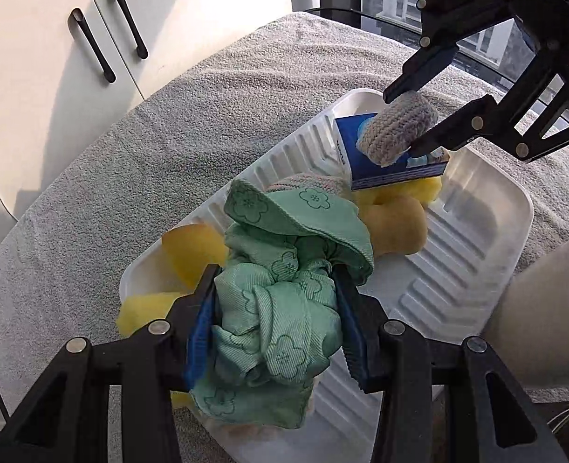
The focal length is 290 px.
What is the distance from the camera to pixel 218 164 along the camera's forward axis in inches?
9.78

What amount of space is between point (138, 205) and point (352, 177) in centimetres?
19.1

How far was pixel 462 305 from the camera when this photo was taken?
173 mm

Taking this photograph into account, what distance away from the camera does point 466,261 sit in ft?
0.62

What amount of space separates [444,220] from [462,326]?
0.290ft

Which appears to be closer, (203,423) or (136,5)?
(203,423)

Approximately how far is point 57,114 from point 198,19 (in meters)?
0.27

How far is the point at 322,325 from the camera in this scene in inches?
3.50

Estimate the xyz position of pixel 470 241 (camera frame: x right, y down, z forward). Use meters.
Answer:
(0.147, 0.012, 0.194)

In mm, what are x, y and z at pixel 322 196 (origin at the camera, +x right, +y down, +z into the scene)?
(17, -15, 126)

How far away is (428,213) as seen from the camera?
0.687ft

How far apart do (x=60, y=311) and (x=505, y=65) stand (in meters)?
1.27

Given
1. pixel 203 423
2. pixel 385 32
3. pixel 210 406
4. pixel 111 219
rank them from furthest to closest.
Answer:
pixel 385 32
pixel 111 219
pixel 203 423
pixel 210 406

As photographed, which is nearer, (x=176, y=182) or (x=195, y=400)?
(x=195, y=400)

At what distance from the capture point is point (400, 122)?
14.6cm

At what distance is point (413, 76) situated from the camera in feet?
0.46

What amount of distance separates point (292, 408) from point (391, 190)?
0.491ft

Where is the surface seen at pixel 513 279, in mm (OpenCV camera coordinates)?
(158, 38, 151)

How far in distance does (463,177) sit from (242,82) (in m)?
0.26

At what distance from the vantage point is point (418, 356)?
6.6 centimetres

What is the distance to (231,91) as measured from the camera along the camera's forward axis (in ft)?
0.98

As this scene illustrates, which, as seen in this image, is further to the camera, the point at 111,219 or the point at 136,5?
the point at 136,5

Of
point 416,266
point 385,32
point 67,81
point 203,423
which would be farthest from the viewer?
point 385,32
